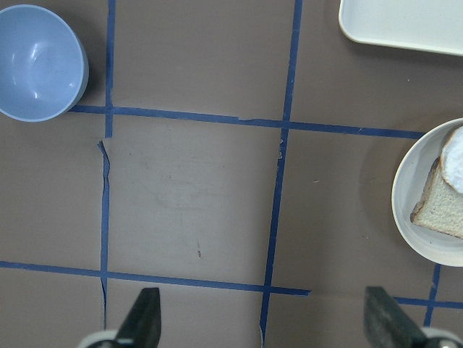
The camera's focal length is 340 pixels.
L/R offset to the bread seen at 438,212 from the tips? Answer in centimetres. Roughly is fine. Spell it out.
twenty-six centimetres to the right
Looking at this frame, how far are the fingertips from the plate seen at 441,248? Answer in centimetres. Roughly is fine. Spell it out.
forty-one centimetres
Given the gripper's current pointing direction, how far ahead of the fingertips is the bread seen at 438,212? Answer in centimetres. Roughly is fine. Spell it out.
twenty-nine centimetres
